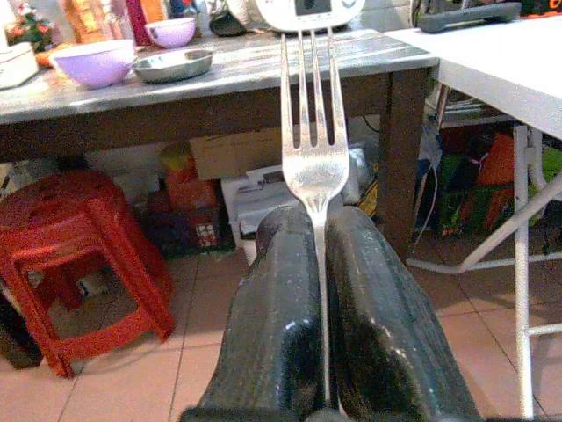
Estimate the depth separation of point (33, 170) relative to point (66, 185). Answer in cm. Answer in a sentence. -> My estimate is 24.2 cm.
Compute the depth of point (112, 250) in camera coordinates. Answer in cm. Tell me briefly. -> Looks like 87.9 cm.
How far is point (211, 218) from where the picture was taken (cm)? Answer in a sentence. -> That's 127.9 cm.
I want the one farther from the camera, point (536, 110) or point (56, 190). Answer in a sentence. -> Point (56, 190) is farther.
distance from camera to point (368, 78) (cm)? Tell me briefly. -> Around 59.5 cm.
